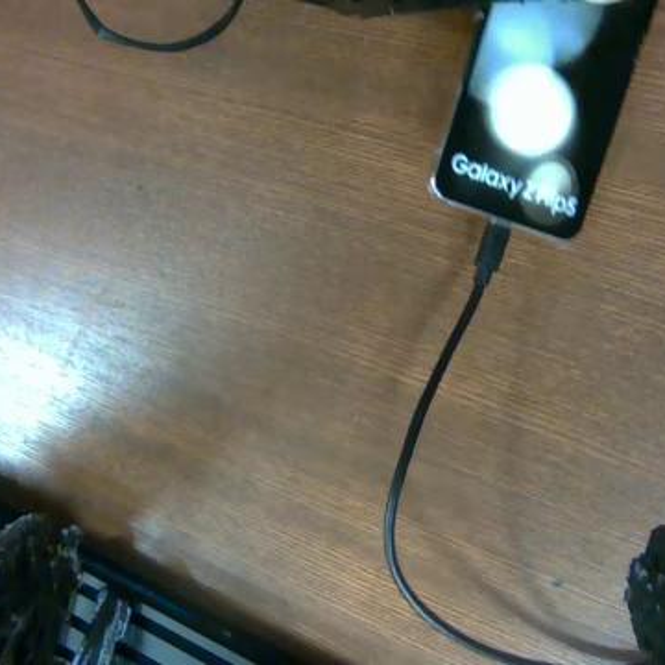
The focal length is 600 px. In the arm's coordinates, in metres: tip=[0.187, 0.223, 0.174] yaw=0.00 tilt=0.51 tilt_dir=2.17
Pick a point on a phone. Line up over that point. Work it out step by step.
Phone: pixel (555, 54)
Where the gripper would land: (484, 403)
Offset right in the image ~ 0.029 m
Offset up in the image ~ 0.143 m
Image right, in the arm's axes = (cos(yaw), sin(yaw)) = (cos(0.00), sin(0.00)) = (1.000, 0.000)
Image up, in the arm's axes = (-sin(yaw), cos(yaw)) = (0.000, 1.000)
Move = offset right * image right + offset up * image up = 0.029 * (1.000, 0.000) + 0.143 * (0.000, 1.000) = (0.029, 0.143) m
New position = tip + move = (0.187, 0.223) + (0.029, 0.143) = (0.216, 0.366) m
Length of the move = sqrt(0.029**2 + 0.143**2) = 0.146 m
Lined up to begin with (within 0.02 m)? 0.146 >= 0.02, so no
